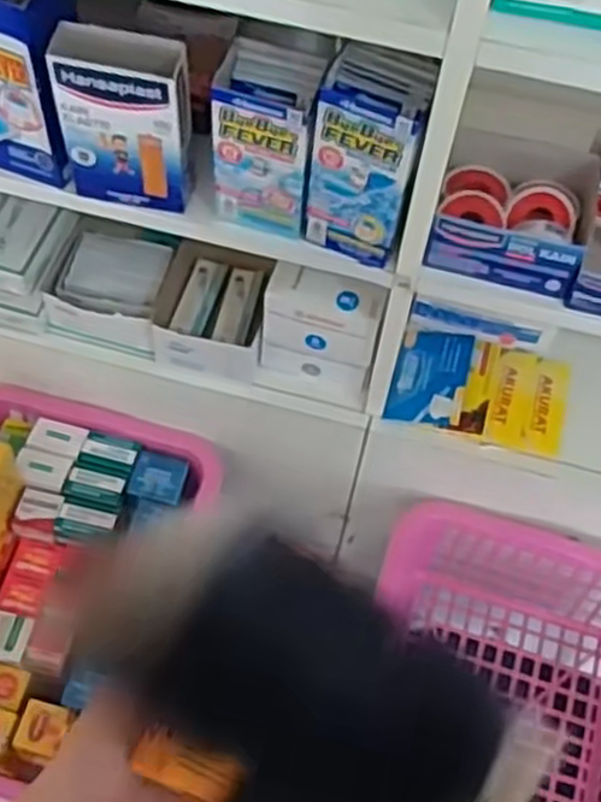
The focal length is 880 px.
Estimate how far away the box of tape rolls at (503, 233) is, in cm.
71.9
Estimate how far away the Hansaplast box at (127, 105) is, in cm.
68.5
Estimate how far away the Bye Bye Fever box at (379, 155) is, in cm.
67.7
